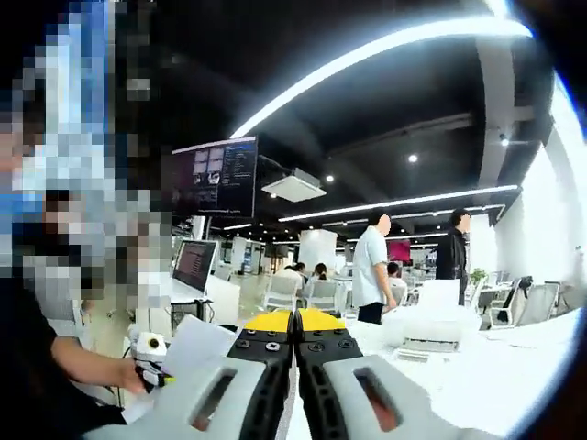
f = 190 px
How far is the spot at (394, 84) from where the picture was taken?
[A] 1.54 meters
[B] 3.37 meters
[A] 1.54 meters
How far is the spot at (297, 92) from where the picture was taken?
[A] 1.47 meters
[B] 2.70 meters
[A] 1.47 meters
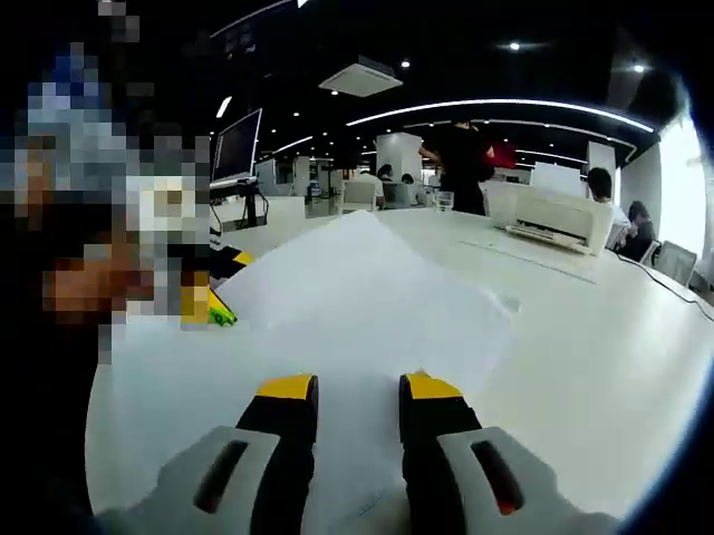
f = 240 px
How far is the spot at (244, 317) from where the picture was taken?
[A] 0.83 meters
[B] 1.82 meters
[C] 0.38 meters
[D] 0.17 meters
[D] 0.17 meters
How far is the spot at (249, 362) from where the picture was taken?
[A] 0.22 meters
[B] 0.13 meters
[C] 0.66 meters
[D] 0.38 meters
[B] 0.13 meters
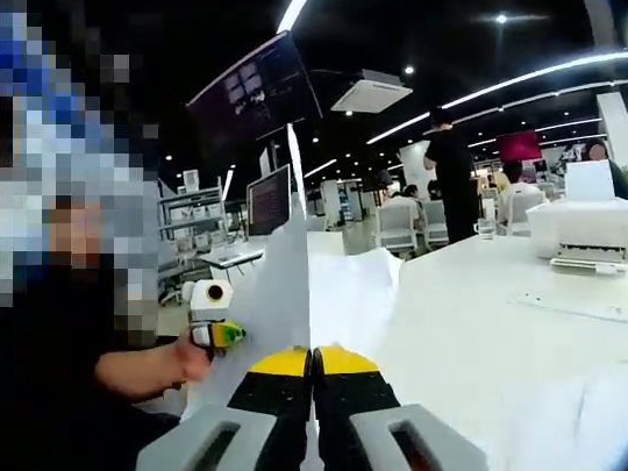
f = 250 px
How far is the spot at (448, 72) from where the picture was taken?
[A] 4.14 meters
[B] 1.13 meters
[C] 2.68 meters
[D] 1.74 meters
[C] 2.68 meters
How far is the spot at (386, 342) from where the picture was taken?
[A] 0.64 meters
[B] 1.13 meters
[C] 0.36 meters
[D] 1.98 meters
[C] 0.36 meters
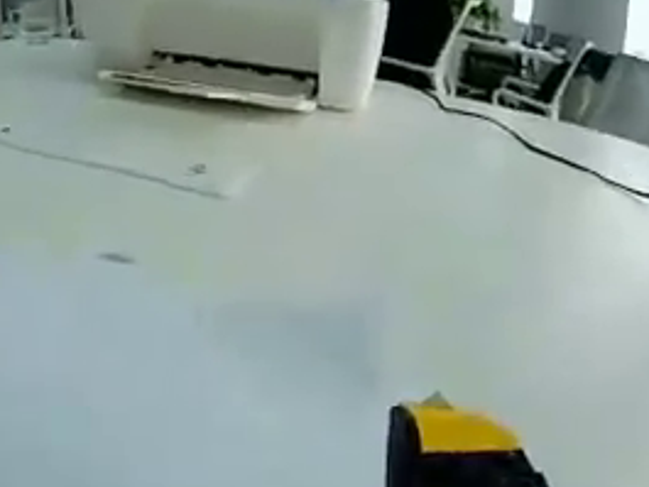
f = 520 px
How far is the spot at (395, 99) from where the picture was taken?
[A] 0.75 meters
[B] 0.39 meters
[A] 0.75 meters
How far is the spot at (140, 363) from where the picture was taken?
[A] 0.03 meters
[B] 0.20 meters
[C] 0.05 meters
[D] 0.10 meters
[B] 0.20 meters
